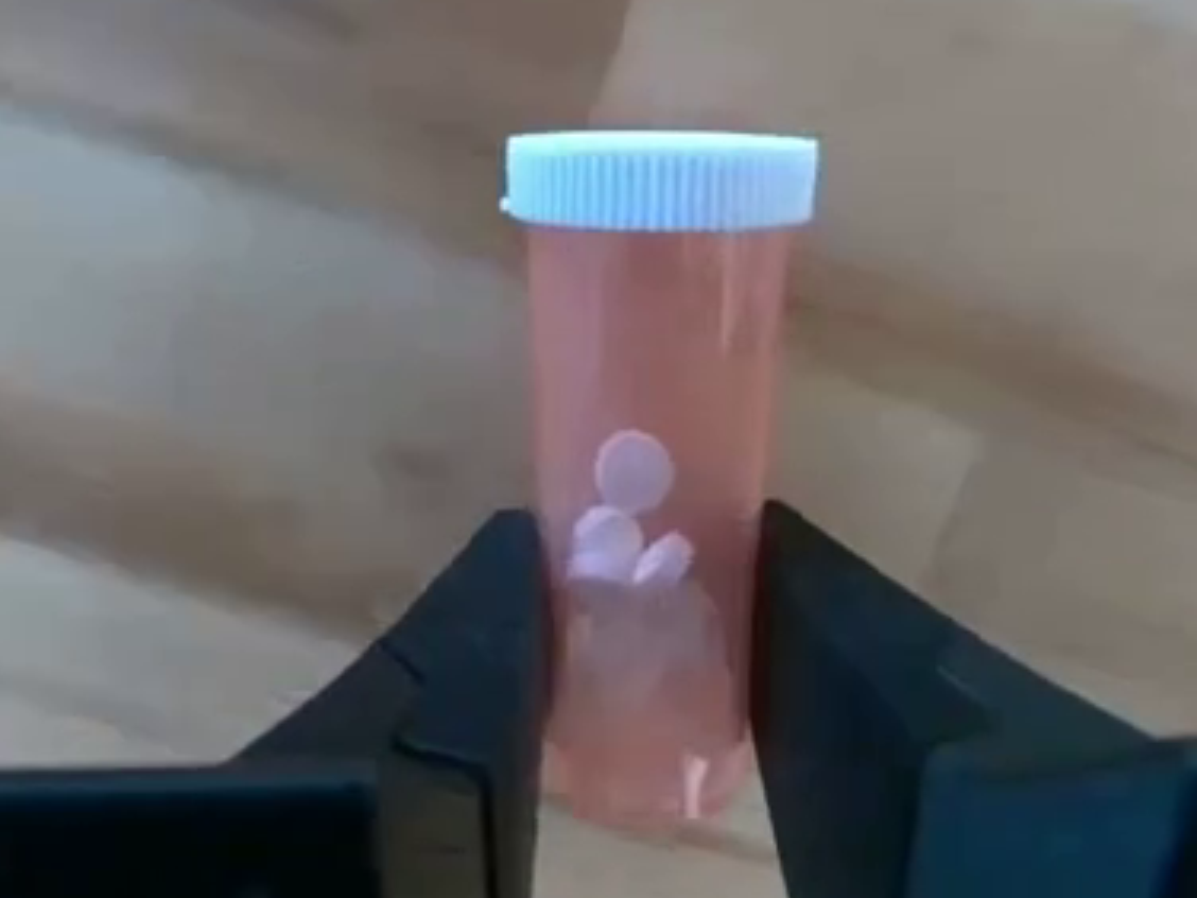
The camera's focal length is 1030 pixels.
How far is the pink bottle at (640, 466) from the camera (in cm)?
9.1
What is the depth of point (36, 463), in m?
0.11
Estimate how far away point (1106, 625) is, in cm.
11.4
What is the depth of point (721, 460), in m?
0.09
